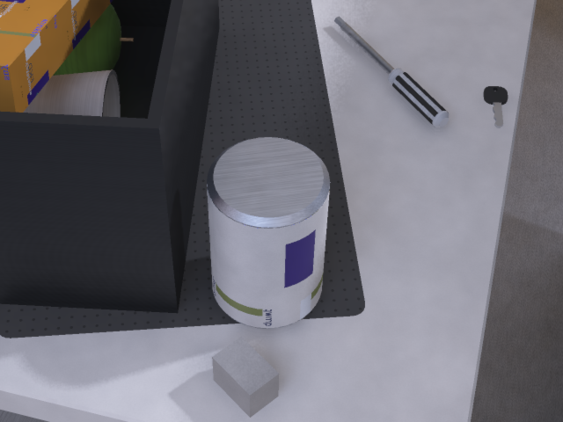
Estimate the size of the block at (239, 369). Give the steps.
Real size ≈ 4.4 cm
Endpoints: (220, 350), (270, 401)
Size in pixels = √((270 − 220)² + (401 − 350)²) = 71 px
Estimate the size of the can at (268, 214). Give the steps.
Real size ≈ 12.5 cm
Endpoints: (268, 137), (268, 328)
Size in pixels = 328 − 137 = 191 px
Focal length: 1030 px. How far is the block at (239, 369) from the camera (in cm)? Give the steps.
Distance = focal length × real size ÷ size in pixels = 1030 × 4.4 ÷ 71 = 63.8 cm
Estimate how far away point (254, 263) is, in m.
0.617
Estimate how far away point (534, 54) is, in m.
2.260
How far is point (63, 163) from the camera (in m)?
0.576
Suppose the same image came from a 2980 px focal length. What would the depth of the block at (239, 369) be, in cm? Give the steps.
Distance = focal length × real size ÷ size in pixels = 2980 × 4.4 ÷ 71 = 184.7 cm
